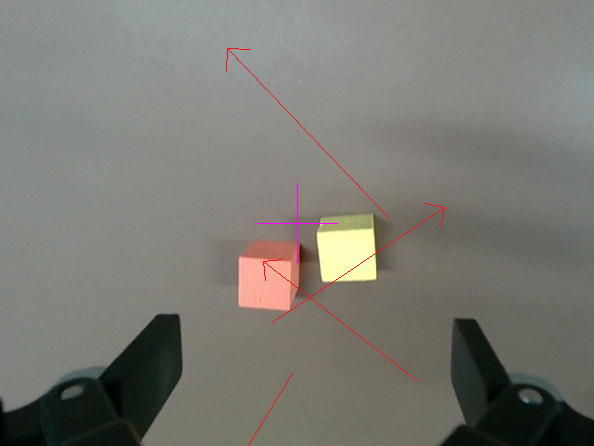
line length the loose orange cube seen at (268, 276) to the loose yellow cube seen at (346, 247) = 9.4 centimetres.
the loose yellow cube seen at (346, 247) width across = 6.3 centimetres.
